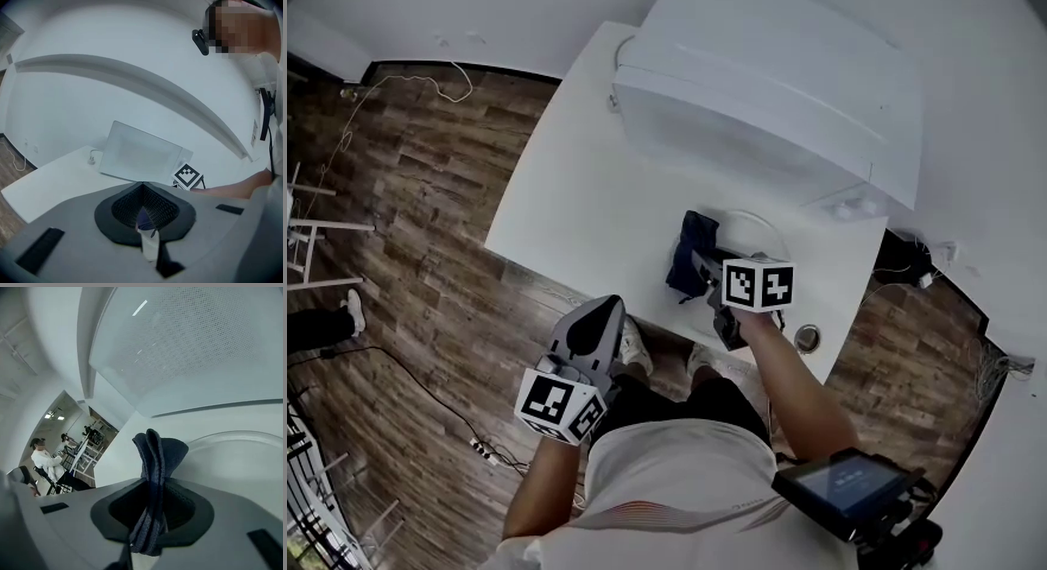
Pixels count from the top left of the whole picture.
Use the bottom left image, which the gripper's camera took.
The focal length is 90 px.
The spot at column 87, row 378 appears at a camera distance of 1.38 metres.
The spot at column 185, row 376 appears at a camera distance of 0.12 metres.
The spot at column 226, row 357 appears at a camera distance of 0.06 metres.
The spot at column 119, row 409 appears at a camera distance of 1.71 metres.
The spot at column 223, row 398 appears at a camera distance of 0.11 metres.
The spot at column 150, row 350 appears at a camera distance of 0.12 metres.
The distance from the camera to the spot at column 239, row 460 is 0.07 metres.
